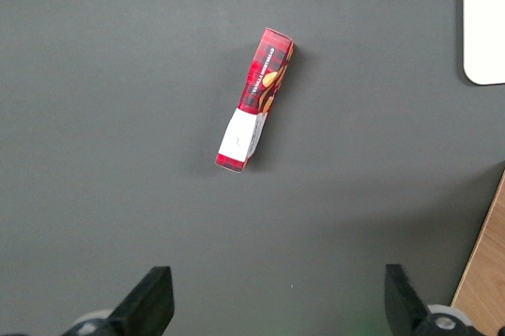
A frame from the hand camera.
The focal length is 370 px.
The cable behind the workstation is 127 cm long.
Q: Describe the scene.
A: A slim red and white box with a plaid pattern lies on a plain grey surface. Two dark gripper fingers show at the bottom edge. A white object with a rounded corner is at the top right, and a wood-grain surface is at the lower right.
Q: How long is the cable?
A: The cable is 127 cm long.
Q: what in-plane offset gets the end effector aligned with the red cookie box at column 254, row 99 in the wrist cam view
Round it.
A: 6 centimeters left and 6 centimeters up
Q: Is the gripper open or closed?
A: Open
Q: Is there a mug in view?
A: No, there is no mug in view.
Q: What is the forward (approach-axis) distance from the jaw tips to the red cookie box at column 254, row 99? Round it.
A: 39 centimeters
